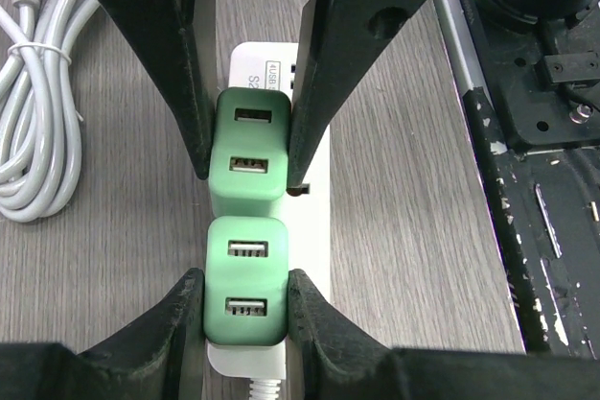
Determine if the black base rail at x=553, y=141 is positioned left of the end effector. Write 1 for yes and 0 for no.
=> 0
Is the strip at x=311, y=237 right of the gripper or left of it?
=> right
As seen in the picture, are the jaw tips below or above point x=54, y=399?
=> above
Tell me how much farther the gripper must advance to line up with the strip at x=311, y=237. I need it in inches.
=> 1.1 inches
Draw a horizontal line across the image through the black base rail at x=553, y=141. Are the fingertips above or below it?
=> below
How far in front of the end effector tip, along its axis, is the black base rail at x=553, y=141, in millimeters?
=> 89 millimeters
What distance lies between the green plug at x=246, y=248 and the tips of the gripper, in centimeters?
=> 2.4 centimeters
